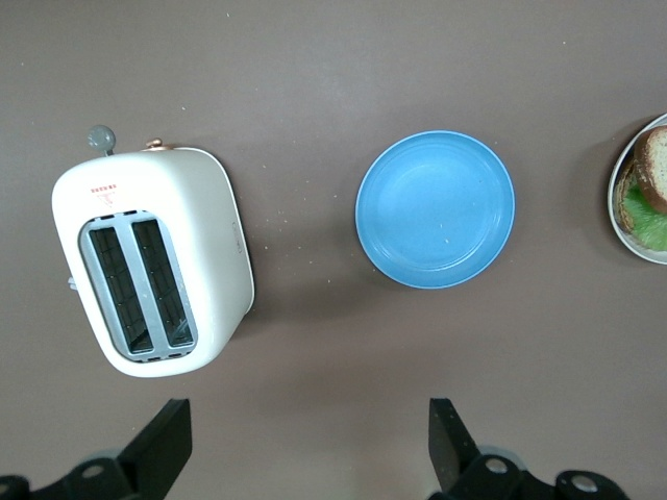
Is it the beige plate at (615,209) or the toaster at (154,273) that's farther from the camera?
Between the beige plate at (615,209) and the toaster at (154,273), the greater distance from the camera belongs to the beige plate.
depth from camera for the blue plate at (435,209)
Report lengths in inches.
From the viewpoint of this photo, the blue plate at (435,209) is 20.5 in away.
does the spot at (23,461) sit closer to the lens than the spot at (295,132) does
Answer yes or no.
no
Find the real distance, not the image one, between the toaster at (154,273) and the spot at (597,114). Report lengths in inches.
The direct distance between the toaster at (154,273) and the spot at (597,114) works out to 21.5 in.
